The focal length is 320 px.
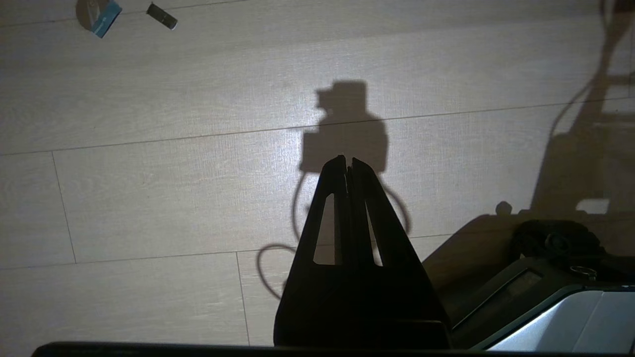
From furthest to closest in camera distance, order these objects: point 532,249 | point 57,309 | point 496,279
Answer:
point 57,309
point 532,249
point 496,279

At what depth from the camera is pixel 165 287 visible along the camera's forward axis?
0.573 meters

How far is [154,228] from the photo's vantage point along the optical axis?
557 millimetres

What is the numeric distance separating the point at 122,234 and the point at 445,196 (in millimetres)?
559

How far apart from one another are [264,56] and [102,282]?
0.491 metres

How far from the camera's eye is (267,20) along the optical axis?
0.495 m

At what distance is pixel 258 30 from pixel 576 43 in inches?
19.23

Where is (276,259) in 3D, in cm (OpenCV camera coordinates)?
(-7.2, 13.1, 55.7)

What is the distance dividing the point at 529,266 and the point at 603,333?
80mm

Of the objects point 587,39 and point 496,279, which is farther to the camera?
point 587,39

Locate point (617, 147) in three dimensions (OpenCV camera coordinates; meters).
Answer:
(0.481, -0.058, 0.514)

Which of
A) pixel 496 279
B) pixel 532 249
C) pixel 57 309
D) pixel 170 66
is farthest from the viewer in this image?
pixel 57 309

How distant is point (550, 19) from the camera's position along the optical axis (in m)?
0.485

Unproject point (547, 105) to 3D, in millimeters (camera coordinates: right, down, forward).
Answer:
(363, -122, 506)

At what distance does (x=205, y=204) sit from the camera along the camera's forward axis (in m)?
0.546

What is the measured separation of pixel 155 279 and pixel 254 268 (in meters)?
0.181

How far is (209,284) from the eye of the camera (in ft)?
1.866

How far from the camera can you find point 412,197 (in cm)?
53.4

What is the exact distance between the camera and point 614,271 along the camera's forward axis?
12.82 inches

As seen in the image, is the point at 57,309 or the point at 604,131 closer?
the point at 604,131

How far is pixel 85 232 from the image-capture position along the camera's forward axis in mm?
563

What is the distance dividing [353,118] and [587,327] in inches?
14.83

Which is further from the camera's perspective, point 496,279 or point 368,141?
point 368,141
